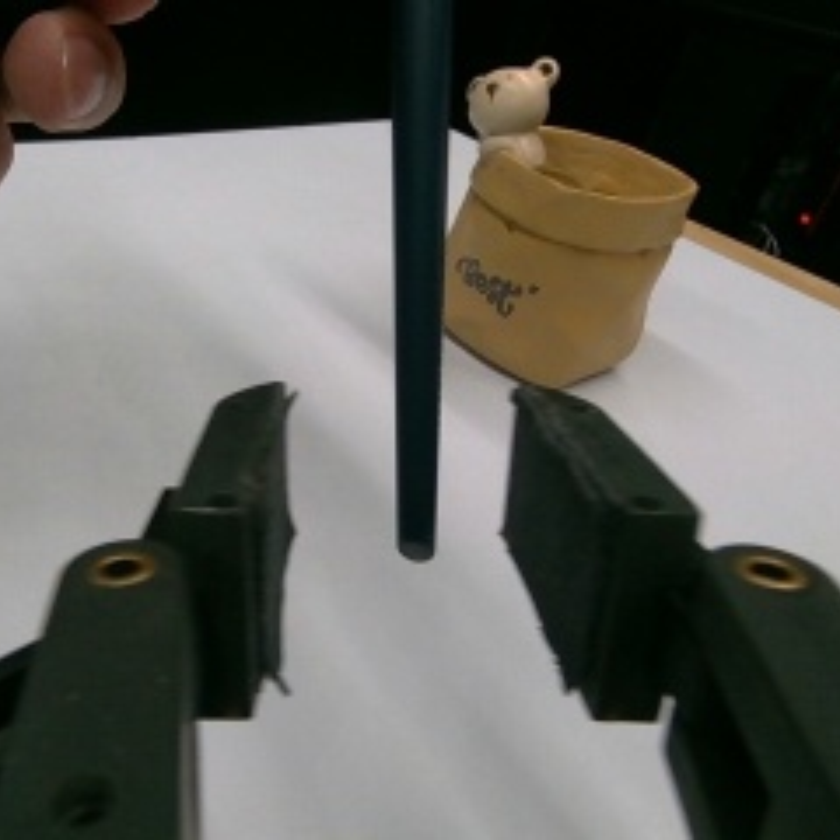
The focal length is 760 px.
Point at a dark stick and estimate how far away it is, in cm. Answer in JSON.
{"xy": [425, 236], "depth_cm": 7.6}
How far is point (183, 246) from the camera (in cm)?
34.6
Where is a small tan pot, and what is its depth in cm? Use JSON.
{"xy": [565, 232], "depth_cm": 25.4}
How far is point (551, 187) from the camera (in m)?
0.251
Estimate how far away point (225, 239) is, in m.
0.359
